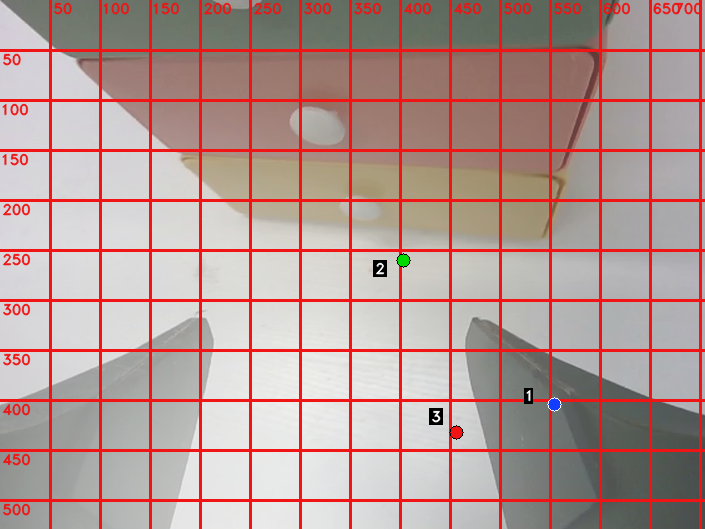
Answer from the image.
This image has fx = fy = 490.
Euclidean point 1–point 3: 7 in
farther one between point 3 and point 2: point 2
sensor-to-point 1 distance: 3 in
